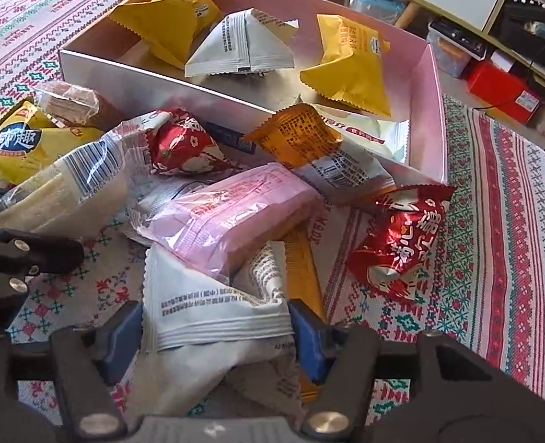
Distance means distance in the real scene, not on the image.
spatial distance the spot at [192, 185] to the spot at [378, 350] ... 5.4 inches
the spot at [521, 115] distance from lens ... 39.2 inches
the spot at [152, 320] depth estimate ... 4.9 inches
the spot at [420, 246] camera range ... 7.7 inches
nearer to lens (the spot at [320, 254] / the spot at [378, 350]) ... the spot at [378, 350]
farther object (the spot at [192, 185] | the spot at [1, 69]) ... the spot at [1, 69]
distance the spot at [152, 320] to the spot at [1, 69] ... 10.7 inches
spatial distance the spot at [521, 115] to the spot at [320, 254] ... 45.1 inches
